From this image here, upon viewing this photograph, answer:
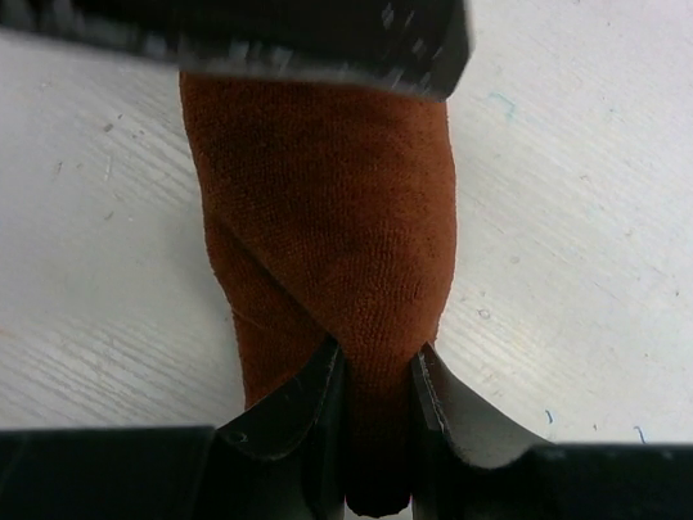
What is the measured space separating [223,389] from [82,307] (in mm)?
54

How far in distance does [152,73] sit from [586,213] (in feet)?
0.57

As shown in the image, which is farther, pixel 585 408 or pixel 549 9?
pixel 549 9

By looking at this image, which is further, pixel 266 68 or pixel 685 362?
pixel 685 362

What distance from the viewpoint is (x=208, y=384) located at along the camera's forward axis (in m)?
0.17

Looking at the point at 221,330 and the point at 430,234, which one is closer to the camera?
the point at 430,234

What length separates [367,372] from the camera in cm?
12.4

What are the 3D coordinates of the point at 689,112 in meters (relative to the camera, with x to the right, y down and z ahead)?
(0.151, -0.065, 0.213)

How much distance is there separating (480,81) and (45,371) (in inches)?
7.52

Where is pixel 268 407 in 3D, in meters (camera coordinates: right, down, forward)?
(-0.014, 0.026, 0.090)

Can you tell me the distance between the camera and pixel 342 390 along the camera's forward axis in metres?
0.11

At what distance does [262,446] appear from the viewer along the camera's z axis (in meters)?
0.07

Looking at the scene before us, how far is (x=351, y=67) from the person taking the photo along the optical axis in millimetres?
83

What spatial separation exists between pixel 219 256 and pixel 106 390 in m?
0.06

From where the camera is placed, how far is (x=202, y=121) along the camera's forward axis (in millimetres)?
145

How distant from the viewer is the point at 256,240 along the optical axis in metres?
0.14

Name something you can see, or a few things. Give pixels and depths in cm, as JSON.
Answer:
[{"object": "roll", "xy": [336, 200], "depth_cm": 13.8}]

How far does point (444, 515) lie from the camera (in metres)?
0.06
